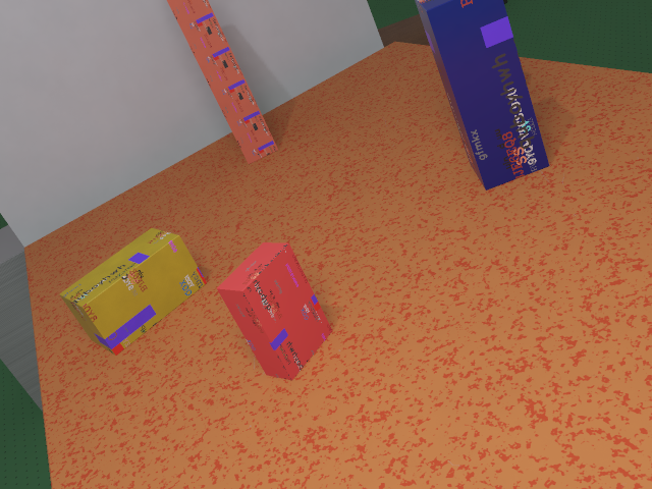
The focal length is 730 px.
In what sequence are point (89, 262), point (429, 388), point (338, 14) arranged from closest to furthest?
1. point (429, 388)
2. point (89, 262)
3. point (338, 14)

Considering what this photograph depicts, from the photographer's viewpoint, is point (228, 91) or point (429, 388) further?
point (228, 91)

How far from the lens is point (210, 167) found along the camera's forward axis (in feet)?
3.88

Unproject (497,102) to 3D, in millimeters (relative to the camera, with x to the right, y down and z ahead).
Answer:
(169, -140, 718)

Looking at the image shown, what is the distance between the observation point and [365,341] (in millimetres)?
627

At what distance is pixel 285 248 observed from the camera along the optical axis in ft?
2.00

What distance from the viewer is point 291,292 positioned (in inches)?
24.32

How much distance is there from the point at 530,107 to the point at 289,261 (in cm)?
29.7

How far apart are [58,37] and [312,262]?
2.347 feet

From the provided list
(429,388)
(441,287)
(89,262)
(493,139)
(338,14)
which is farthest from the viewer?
(338,14)

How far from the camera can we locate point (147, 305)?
79.3 centimetres

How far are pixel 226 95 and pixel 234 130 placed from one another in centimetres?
5.5

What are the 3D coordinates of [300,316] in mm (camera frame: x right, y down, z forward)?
(-22, 62, 626)

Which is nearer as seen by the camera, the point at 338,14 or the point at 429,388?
the point at 429,388

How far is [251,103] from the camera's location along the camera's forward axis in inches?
42.64

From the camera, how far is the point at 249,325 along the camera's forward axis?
604 millimetres

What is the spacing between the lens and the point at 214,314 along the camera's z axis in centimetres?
77.1

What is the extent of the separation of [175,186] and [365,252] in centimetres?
51.1

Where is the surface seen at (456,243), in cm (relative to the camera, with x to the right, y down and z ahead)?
(12.6, 0.0, 70.0)

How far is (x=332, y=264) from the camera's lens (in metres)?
0.76

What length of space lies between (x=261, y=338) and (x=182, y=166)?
699 millimetres

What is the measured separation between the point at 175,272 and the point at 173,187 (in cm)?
38.7

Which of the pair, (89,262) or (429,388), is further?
(89,262)
